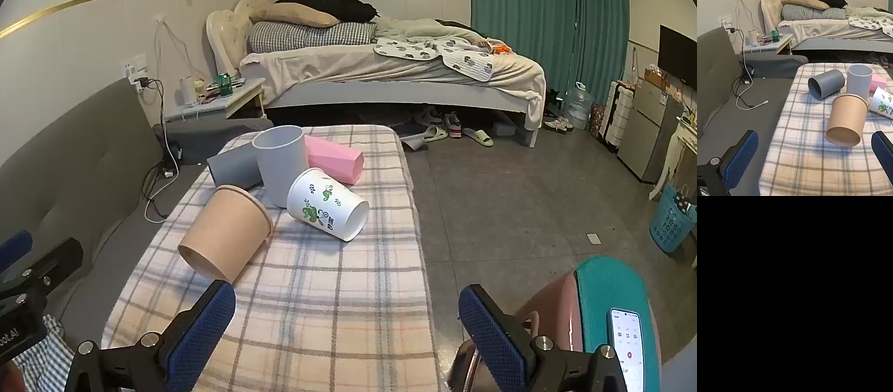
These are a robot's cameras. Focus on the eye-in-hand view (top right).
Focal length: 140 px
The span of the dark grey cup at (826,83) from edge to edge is 7.3 centimetres.
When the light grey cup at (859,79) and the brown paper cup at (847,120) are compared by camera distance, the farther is the light grey cup.
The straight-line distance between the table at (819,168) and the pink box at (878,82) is 31.0 centimetres.
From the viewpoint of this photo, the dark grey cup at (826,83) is 40.1 centimetres away.
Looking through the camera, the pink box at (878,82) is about 40.8 centimetres away.
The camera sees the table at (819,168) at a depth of 24.7 centimetres.
